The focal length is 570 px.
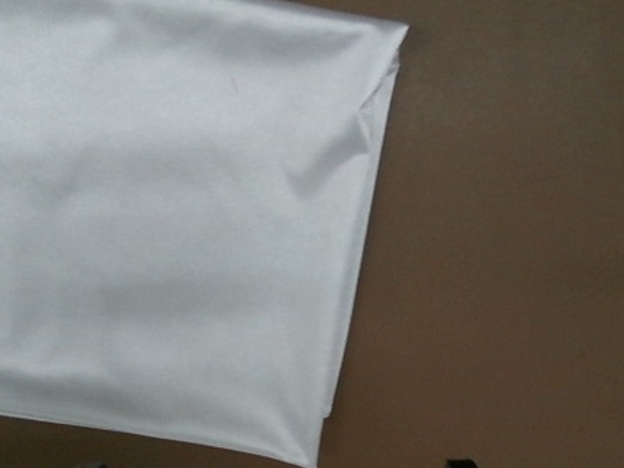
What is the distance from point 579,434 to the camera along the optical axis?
47.0 cm

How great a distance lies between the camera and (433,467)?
0.475 m

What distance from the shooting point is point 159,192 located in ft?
1.411

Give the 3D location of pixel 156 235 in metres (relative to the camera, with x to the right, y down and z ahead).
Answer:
(-0.119, 0.002, 0.436)

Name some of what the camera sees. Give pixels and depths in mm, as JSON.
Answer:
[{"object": "table", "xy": [579, 201], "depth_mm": 434}, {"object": "white cloth", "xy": [94, 201], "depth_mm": 431}]

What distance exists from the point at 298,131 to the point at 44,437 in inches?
13.00

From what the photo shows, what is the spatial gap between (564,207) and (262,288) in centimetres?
24.1

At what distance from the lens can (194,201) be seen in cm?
43.1

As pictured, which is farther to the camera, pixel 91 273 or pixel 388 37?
pixel 91 273

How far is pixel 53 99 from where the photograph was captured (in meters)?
0.417

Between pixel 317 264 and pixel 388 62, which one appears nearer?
pixel 388 62

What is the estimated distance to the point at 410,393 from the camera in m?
0.462

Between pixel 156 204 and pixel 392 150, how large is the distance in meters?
0.182

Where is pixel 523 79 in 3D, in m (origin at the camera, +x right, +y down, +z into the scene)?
(0.154, -0.112, 0.418)

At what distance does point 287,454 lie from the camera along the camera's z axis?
456 mm

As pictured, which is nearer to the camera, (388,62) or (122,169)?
(388,62)

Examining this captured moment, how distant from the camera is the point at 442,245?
0.440 m

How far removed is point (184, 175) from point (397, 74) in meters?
0.173
